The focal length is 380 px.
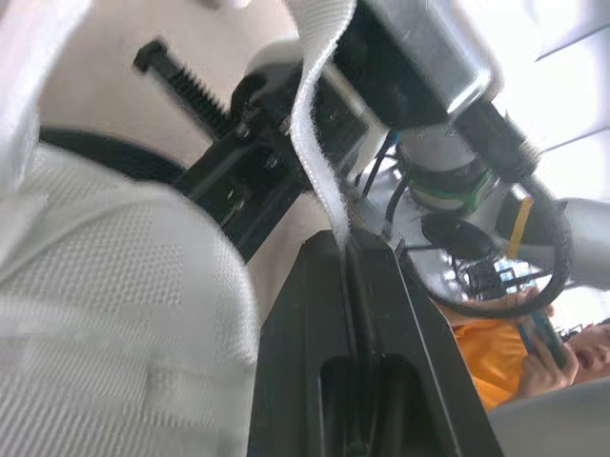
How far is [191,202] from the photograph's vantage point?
0.357 ft

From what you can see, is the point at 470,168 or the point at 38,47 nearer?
the point at 38,47

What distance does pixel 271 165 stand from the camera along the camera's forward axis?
0.128 m

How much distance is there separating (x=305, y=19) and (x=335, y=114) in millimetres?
48

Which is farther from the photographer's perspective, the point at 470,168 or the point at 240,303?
the point at 470,168

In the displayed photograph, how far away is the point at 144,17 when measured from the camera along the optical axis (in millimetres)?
196

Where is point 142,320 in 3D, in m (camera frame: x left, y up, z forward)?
(0.034, -0.019, 0.077)

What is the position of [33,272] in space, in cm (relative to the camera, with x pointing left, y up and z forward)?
(4.8, -0.8, 6.6)

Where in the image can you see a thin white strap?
[307,143]

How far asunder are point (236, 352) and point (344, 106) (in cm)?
8.4

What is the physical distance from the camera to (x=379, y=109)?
10.4 centimetres

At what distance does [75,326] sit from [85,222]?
0.065 feet

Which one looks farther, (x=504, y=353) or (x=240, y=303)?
(x=504, y=353)

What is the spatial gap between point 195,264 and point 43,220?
1.24 inches

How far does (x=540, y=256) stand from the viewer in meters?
0.262

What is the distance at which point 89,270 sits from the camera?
72mm

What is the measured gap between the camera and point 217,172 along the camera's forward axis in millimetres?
117

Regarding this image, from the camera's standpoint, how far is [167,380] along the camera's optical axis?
0.257 ft
